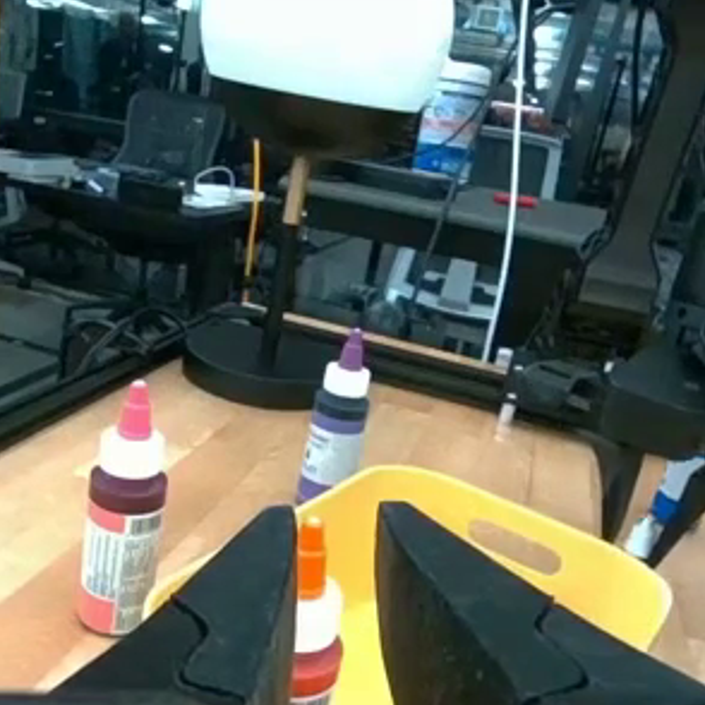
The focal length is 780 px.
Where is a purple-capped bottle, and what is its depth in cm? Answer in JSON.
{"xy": [341, 408], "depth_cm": 47.9}
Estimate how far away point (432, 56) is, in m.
0.614
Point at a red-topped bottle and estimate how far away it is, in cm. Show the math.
Pixel: (128, 487)
Edges: (90, 503), (161, 513)
Apparent span = √((161 - 90)² + (513 - 503)²) = 72 px
Real span ≈ 3.2 cm
Depth = focal length × real span / apparent span = 780 × 3.2 / 72 = 34.7 cm
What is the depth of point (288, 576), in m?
0.081
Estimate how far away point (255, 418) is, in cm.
64.4
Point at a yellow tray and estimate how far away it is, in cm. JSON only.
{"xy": [603, 583], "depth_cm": 34.9}
